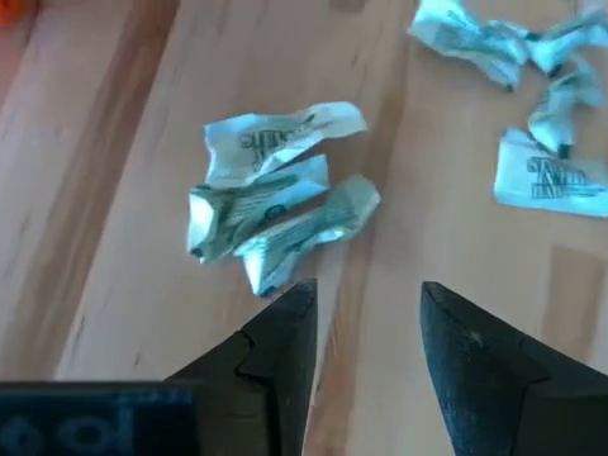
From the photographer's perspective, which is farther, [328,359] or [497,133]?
[497,133]

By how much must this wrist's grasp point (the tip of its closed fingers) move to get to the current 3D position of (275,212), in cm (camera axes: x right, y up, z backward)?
(-2.9, 2.6, -4.0)

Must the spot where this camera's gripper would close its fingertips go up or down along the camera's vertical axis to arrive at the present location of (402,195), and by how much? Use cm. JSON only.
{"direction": "up", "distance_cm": 3.3}

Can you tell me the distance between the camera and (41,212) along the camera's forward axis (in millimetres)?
145

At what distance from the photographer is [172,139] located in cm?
15.4

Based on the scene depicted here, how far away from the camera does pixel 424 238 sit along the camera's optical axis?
16.3 cm

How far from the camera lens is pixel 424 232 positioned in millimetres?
164

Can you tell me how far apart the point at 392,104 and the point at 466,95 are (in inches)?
1.42

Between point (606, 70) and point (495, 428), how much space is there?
0.670ft

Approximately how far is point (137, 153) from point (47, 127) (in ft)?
0.10

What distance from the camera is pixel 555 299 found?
168mm

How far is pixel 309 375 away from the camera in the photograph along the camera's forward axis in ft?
0.30

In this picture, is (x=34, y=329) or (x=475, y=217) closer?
(x=34, y=329)

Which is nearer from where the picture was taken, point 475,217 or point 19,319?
point 19,319

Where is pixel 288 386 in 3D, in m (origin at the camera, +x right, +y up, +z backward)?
(-0.003, -0.027, -0.070)

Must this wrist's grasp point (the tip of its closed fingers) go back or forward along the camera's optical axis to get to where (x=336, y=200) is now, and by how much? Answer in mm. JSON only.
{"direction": "forward", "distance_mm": 44}

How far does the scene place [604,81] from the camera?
18.8cm

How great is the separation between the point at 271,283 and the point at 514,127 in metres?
0.13

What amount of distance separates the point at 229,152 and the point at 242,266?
0.04 m

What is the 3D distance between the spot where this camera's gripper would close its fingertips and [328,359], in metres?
0.05

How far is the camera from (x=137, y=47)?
0.16 m

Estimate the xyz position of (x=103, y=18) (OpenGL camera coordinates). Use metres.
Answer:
(-0.074, 0.077, -0.157)

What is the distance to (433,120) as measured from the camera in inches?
6.73

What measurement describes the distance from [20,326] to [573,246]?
0.707ft

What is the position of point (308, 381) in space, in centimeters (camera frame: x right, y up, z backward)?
(0.1, -3.4, -9.0)
